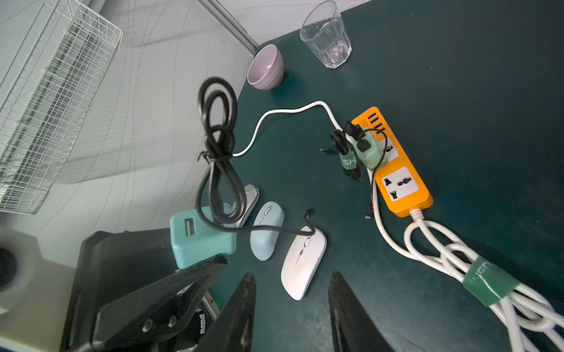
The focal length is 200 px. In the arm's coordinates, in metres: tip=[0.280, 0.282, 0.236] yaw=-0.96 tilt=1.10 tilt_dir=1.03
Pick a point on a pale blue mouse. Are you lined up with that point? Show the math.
Pale blue mouse: at (265, 245)
Spot straight below the gripper: (401, 286)
Error right in the image ≈ -0.219 m
Error up in the image ≈ 0.064 m
Image right, in the arm's axes = (cos(yaw), sin(yaw)) = (cos(-0.96), sin(-0.96)) = (0.574, -0.819)
Image up, in the arm's axes = (-sin(yaw), cos(yaw)) = (0.819, 0.574)
Move = error right · image right + error up · image up = -0.219 · (0.574, -0.819) + 0.064 · (0.819, 0.574) = (-0.073, 0.216) m
Goal = tip + move = (0.280, 0.282) + (-0.073, 0.216) = (0.207, 0.498) m
Length of the move = √((-0.073)² + 0.216²) = 0.228 m
Lined up (within 0.02 m)? 0.228 ≥ 0.02, so no
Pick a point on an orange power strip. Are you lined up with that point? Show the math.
Orange power strip: at (400, 182)
Spot straight below the gripper: (401, 286)
Error right in the image ≈ 0.033 m
Error up in the image ≈ 0.114 m
Image right, in the arm's axes = (cos(yaw), sin(yaw)) = (cos(-0.96), sin(-0.96)) = (0.574, -0.819)
Image up, in the arm's axes = (-sin(yaw), cos(yaw)) = (0.819, 0.574)
Move = error right · image right + error up · image up = 0.033 · (0.574, -0.819) + 0.114 · (0.819, 0.574) = (0.112, 0.038) m
Goal = tip + move = (0.280, 0.282) + (0.112, 0.038) = (0.392, 0.320) m
Length of the move = √(0.112² + 0.038²) = 0.118 m
Lined up (within 0.02 m)? 0.118 ≥ 0.02, so no
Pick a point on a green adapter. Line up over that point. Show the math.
Green adapter: at (368, 153)
Spot straight below the gripper: (401, 286)
Error right in the image ≈ 0.013 m (measured parallel to the ground, though from here the point appears left of the landing spot)
Error up in the image ≈ 0.139 m
Image right, in the arm's axes = (cos(yaw), sin(yaw)) = (cos(-0.96), sin(-0.96)) = (0.574, -0.819)
Image up, in the arm's axes = (-sin(yaw), cos(yaw)) = (0.819, 0.574)
Move = error right · image right + error up · image up = 0.013 · (0.574, -0.819) + 0.139 · (0.819, 0.574) = (0.121, 0.069) m
Goal = tip + move = (0.280, 0.282) + (0.121, 0.069) = (0.401, 0.351) m
Length of the move = √(0.121² + 0.069²) = 0.139 m
Already lined up (within 0.02 m)? 0.139 ≥ 0.02, so no
